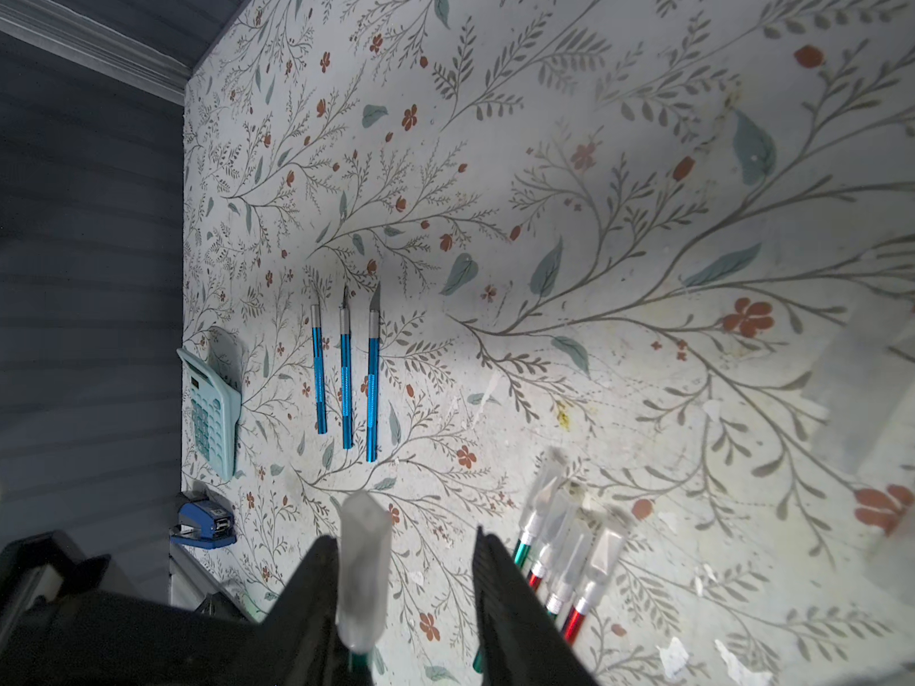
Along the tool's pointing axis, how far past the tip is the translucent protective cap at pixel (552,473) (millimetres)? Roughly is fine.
Around 95 mm forward.
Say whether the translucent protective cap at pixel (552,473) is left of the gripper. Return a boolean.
False
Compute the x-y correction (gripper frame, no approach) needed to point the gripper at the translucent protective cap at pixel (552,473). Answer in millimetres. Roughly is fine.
It's 76 mm right and 68 mm down.
